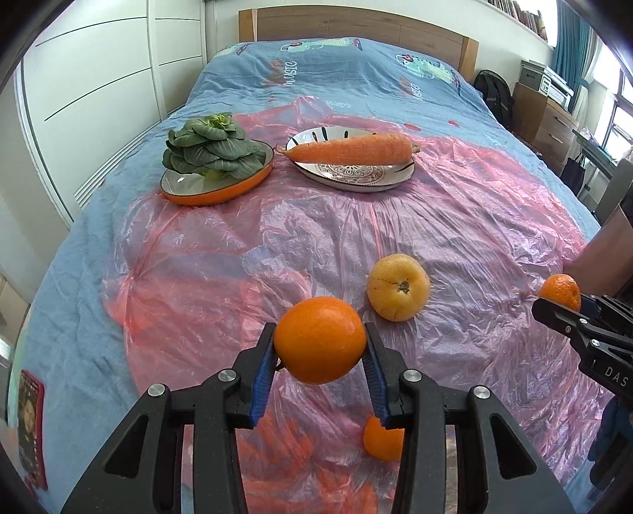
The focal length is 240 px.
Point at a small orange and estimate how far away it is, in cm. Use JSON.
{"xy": [319, 339], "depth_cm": 9.3}
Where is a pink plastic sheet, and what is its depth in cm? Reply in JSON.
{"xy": [194, 284], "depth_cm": 18.4}
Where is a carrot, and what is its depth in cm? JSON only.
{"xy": [374, 148], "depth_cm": 29.8}
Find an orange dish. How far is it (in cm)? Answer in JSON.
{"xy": [194, 189], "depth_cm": 27.5}
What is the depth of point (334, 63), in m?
0.714
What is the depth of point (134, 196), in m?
0.276
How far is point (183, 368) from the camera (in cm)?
14.3
